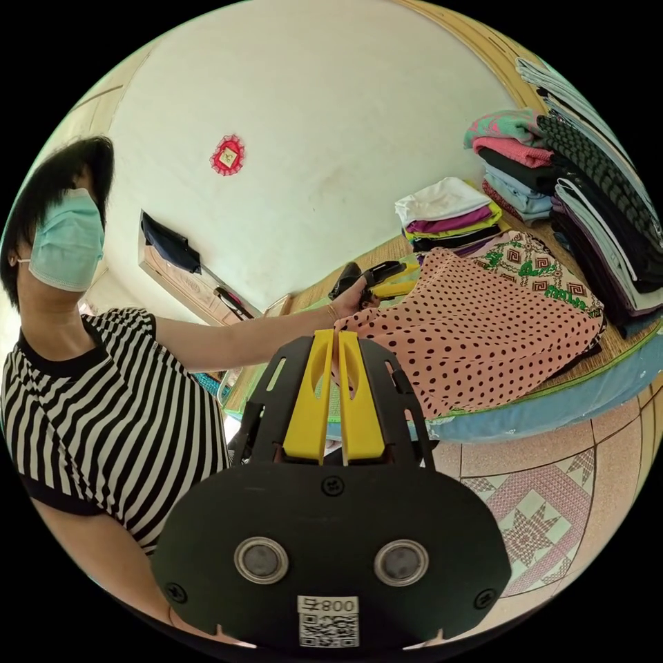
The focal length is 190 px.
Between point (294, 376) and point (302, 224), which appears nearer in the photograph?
point (294, 376)

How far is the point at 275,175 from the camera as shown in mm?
853

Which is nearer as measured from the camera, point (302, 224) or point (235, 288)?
point (302, 224)

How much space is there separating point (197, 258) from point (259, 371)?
123.1cm

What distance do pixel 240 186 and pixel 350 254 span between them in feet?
2.79

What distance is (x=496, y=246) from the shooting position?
1.314 ft

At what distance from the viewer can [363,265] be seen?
1.06m

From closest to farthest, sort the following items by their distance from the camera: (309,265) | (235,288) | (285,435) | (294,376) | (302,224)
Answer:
(285,435) → (294,376) → (302,224) → (309,265) → (235,288)

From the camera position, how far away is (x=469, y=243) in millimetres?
473

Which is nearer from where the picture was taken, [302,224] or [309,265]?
[302,224]

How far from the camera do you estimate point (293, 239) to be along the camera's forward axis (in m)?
1.17

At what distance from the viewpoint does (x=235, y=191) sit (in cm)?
94.8

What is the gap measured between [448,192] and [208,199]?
1.47 meters

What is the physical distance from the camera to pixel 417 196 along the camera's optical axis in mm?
574

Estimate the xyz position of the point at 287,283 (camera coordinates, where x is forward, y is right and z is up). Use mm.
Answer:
(1490, -381, 428)

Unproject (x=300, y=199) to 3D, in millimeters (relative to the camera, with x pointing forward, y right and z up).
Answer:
(956, -205, 799)

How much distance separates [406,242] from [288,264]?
33.24 inches

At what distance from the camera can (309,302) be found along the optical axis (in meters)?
1.30

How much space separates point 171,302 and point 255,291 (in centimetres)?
169.7

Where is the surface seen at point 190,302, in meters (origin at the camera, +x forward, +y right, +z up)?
(2.146, -1.947, 0.464)

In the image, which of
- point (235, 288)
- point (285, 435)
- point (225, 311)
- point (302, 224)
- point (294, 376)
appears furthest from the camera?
point (225, 311)

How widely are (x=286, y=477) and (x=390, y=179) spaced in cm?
114.2

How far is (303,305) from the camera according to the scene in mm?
1345
